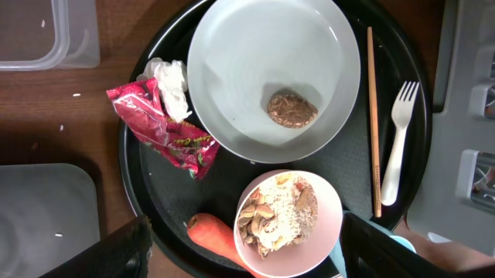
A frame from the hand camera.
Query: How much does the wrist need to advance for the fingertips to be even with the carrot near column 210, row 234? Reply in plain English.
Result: The carrot near column 210, row 234: 11.7cm.
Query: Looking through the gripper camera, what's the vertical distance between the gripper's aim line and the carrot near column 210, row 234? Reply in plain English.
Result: The carrot near column 210, row 234 is 13.0cm down.
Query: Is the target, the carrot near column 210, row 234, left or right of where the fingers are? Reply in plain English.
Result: Left, no doubt.
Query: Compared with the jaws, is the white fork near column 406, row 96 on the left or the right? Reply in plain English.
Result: That's right.
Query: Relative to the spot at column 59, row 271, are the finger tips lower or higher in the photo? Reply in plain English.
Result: In the photo, the finger tips appear higher than the spot at column 59, row 271.
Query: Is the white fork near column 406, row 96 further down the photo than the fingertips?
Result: No.
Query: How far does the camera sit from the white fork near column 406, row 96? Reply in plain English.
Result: It's 30.8cm away.
